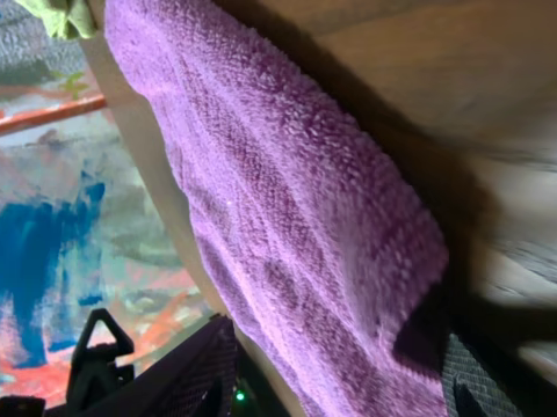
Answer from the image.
Quick one: lateral offset from the jaws to the fleecy cloth at <318, 233>?
left by 0.4 centimeters

Is moving up or moving down in the wrist cam view what aims the gripper at the fleecy cloth at <318, 233>?
up

how much further does the gripper need to advance to be level with the fleecy cloth at <318, 233>
~1.5 centimeters

